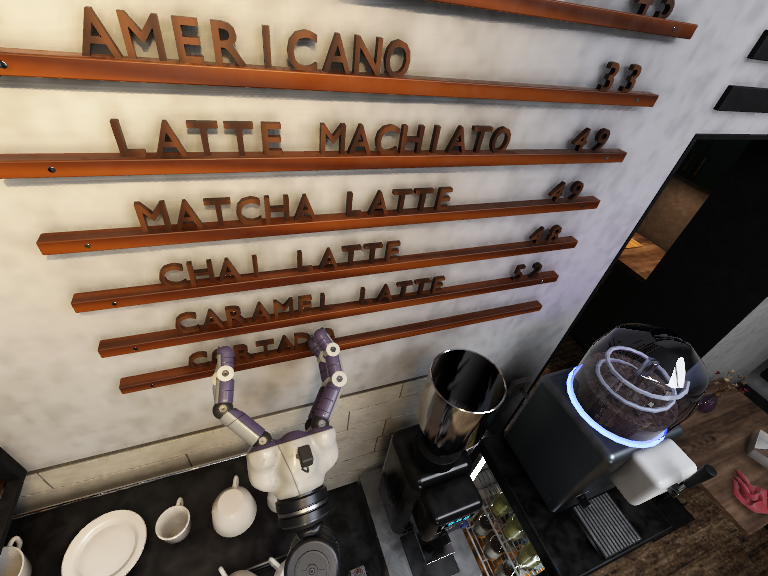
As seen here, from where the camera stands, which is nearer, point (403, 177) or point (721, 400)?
point (403, 177)

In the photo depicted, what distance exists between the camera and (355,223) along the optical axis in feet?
1.957

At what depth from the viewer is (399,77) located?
47.8cm

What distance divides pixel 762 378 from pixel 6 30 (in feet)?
12.630

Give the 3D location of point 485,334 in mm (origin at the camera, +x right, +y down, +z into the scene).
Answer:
(278, 127, 1012)

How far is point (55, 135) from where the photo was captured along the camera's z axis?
41.0 centimetres

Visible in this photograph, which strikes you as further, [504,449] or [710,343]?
[710,343]

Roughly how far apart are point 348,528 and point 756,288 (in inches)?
79.81

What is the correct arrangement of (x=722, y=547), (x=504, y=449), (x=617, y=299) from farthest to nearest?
(x=617, y=299), (x=722, y=547), (x=504, y=449)

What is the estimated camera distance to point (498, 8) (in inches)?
18.22

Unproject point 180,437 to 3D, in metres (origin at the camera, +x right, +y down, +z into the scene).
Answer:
(-0.454, 0.333, 0.824)

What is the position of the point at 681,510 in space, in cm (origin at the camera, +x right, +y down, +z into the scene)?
(187.8, 140.5, 233.3)

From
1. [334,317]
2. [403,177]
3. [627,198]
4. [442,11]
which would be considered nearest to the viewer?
[442,11]

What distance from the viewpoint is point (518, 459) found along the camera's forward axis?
1127 mm

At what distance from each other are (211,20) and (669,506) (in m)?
3.249

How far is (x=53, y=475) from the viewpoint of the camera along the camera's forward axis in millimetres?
754

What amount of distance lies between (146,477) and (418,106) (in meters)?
0.996

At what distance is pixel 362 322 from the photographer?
0.798 metres

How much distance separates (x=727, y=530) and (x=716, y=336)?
4.630 feet

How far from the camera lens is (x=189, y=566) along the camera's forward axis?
0.737 m

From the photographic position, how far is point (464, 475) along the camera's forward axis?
0.967 metres

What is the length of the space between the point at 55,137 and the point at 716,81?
1.067 m

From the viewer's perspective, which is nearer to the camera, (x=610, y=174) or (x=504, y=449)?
(x=610, y=174)
